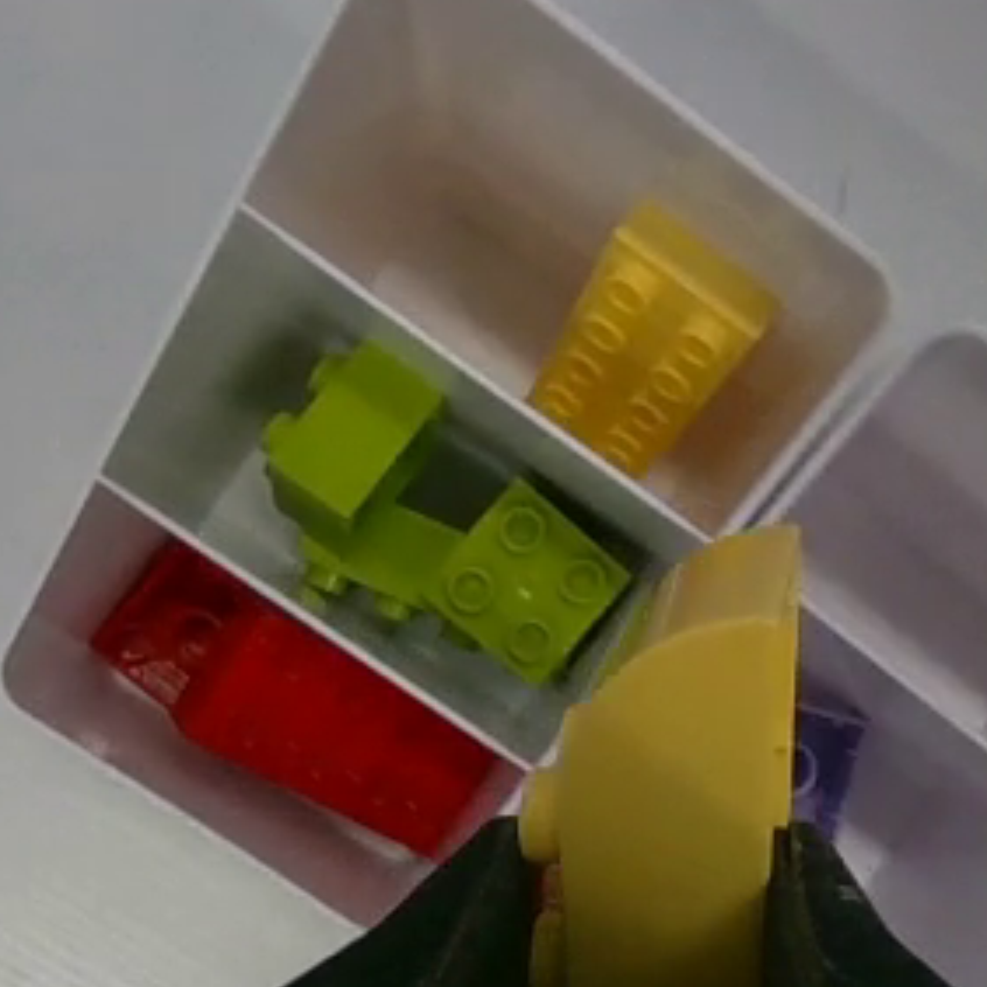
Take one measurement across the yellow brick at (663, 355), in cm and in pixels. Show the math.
Physical size ≈ 3.1 cm
Edge pixels: (582, 292), (712, 394)
Size in the image = sqrt((712 - 582)^2 + (394 - 292)^2) = 165 px
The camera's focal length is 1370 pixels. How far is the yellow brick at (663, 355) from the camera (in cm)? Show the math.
Distance = focal length * physical size / size in the image = 1370 * 3.1 / 165 = 25.7 cm
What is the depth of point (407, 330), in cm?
21.9
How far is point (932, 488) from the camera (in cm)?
29.6
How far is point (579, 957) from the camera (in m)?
0.131
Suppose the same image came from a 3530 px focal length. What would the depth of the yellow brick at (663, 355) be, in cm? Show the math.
Distance = focal length * physical size / size in the image = 3530 * 3.1 / 165 = 66.3 cm
